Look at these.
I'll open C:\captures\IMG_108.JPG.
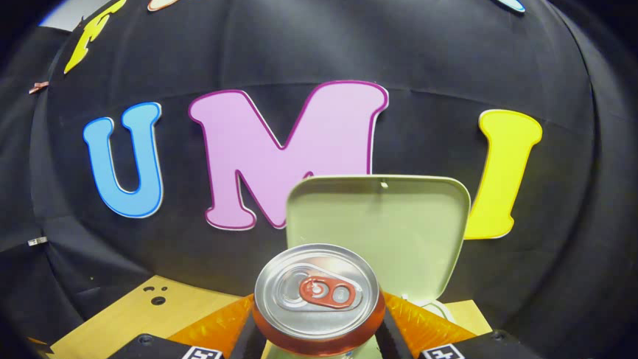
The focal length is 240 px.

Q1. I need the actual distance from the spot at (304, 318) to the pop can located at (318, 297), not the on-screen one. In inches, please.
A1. 0.4 inches

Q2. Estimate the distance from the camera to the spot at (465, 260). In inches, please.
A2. 16.7 inches

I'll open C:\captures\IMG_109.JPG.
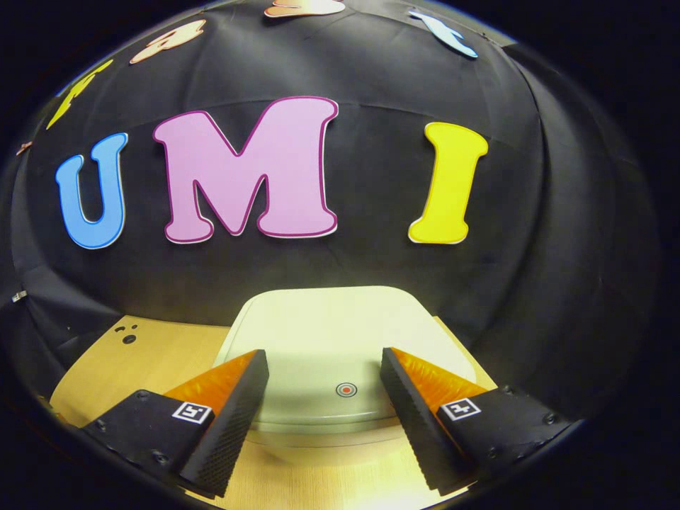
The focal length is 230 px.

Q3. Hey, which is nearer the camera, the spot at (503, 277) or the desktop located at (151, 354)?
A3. The desktop located at (151, 354)

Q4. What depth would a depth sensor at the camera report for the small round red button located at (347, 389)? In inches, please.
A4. 5.1 inches

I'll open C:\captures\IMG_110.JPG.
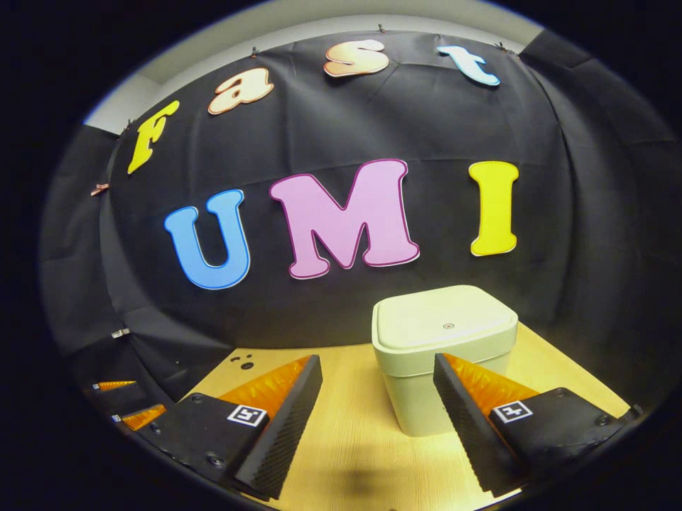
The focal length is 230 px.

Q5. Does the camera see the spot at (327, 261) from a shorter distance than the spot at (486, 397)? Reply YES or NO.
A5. NO

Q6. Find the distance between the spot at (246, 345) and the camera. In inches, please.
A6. 30.9 inches

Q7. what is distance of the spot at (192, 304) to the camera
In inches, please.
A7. 27.1 inches

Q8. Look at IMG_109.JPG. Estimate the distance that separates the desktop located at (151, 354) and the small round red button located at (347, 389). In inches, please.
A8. 24.8 inches

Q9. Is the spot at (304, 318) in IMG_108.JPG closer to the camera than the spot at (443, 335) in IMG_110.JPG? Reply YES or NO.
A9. YES

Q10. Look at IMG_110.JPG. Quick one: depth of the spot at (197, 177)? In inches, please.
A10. 22.0 inches

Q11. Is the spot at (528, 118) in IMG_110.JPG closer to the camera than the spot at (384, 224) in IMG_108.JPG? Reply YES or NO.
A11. NO

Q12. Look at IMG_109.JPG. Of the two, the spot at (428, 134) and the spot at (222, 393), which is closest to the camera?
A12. The spot at (222, 393)

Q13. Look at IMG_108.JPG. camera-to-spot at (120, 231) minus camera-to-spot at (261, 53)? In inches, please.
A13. 6.9 inches

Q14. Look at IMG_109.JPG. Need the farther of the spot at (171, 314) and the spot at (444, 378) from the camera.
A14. The spot at (171, 314)

